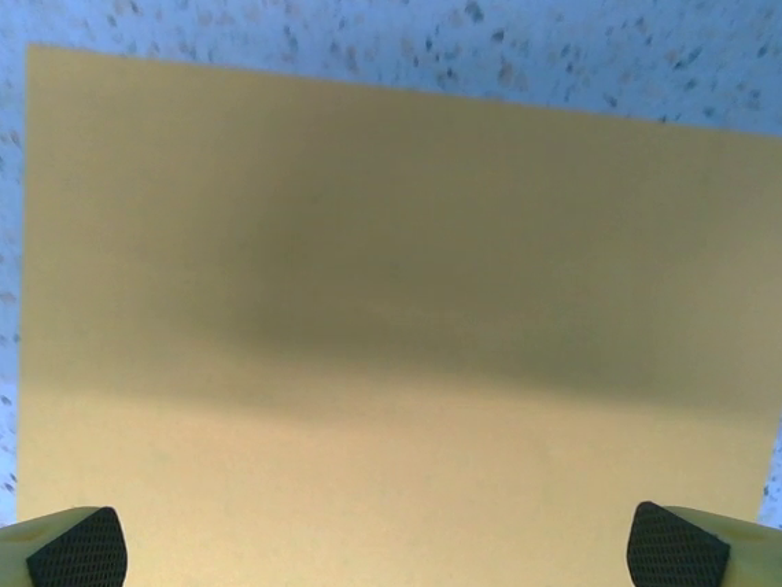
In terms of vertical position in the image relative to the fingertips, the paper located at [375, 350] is further up.
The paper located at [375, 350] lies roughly 5 cm from the fingertips.
